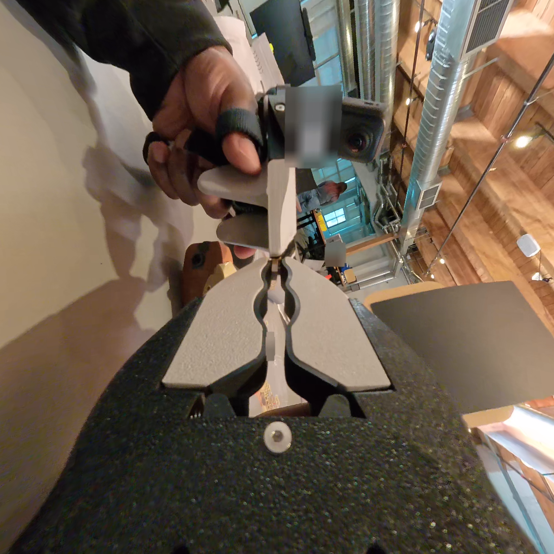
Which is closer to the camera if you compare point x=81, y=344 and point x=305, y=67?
point x=81, y=344
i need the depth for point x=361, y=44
4.605 m
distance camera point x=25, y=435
0.091 m
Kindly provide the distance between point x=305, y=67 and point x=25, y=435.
6.182 m
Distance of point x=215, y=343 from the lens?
0.075 m
